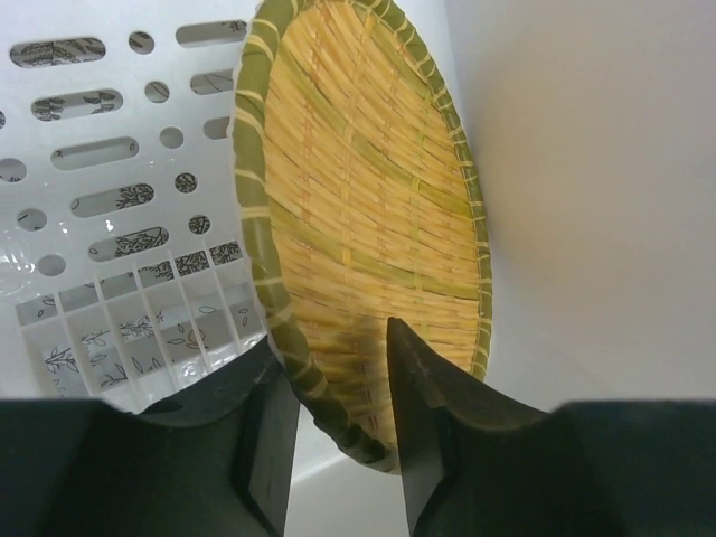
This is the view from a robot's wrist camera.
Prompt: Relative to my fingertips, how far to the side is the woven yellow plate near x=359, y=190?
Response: Right 0.2 inches.

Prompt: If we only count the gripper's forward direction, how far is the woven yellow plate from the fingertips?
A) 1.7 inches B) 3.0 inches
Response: A

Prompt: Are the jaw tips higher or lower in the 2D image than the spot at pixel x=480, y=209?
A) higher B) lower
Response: B

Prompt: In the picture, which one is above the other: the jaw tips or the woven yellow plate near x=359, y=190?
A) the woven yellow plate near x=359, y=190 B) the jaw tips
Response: A

